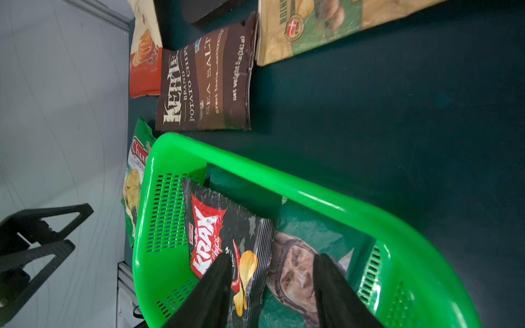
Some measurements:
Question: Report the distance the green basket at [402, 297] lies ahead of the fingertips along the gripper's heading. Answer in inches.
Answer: 1.1 in.

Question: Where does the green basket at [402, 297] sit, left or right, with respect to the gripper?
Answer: Right.

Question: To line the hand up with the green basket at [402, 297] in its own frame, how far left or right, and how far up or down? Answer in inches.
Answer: 4.3 in to the right, then 3.0 in down.

